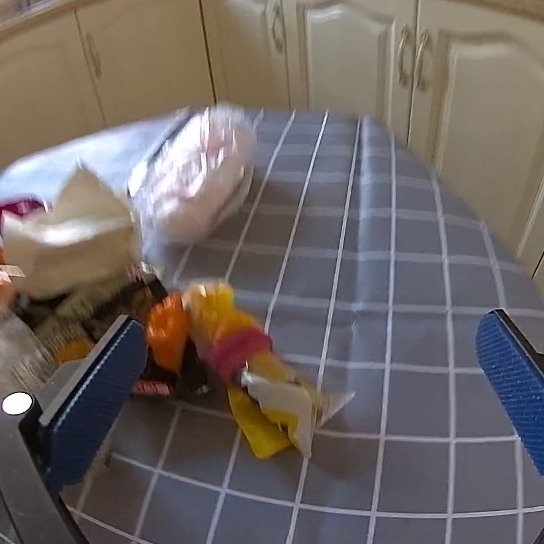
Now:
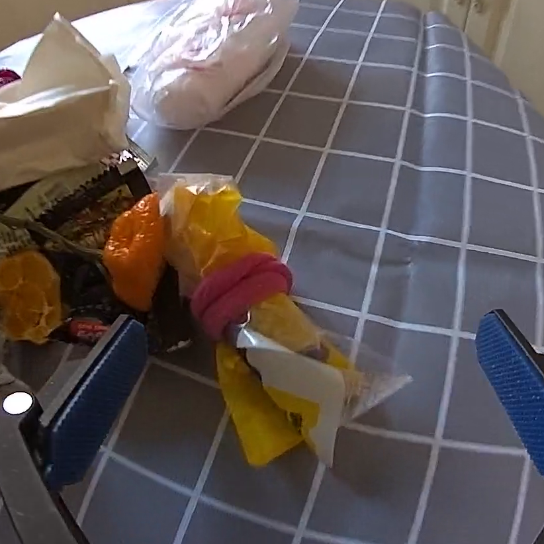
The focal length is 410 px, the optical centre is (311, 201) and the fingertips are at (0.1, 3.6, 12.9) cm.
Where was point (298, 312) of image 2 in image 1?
[279, 362]
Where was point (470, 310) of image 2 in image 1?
[397, 350]
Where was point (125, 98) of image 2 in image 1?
[139, 225]
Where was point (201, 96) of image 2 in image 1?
[193, 219]
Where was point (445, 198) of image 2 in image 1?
[376, 274]
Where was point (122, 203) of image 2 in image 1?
[147, 301]
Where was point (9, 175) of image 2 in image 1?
[58, 284]
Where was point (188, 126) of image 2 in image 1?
[184, 242]
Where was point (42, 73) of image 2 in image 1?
[70, 206]
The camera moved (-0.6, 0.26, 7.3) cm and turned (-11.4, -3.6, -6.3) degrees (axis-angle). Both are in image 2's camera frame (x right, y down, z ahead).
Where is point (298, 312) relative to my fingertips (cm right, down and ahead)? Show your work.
Match in image 1: (279, 362)
Lens distortion: too large to triangulate
Depth ≈ 12.2 cm
Right of the camera = (x − centre x) × depth ÷ focal length = (298 − 311) × 12.2 ÷ 410 = -0.4 cm
Down from the camera = (y − centre y) × depth ÷ focal length = (312 − 201) × 12.2 ÷ 410 = 3.3 cm
From the fingertips = (right, down, depth) − fingertips = (-0.4, 3.3, 12.2) − (0.1, 3.6, 12.9) = (-0.5, -0.3, -0.7) cm
Between the fingers? yes
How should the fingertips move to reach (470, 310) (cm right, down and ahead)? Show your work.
Match in image 1: (397, 350)
Lens distortion: too large to triangulate
Depth ≈ 13.7 cm
Right of the camera ≈ 5.7 cm
Down from the camera ≈ 3.9 cm
From the fingertips = (right, down, depth) − fingertips = (5.7, 3.9, 13.7) − (0.1, 3.6, 12.9) = (5.6, 0.3, 0.8) cm
Between the fingers? no
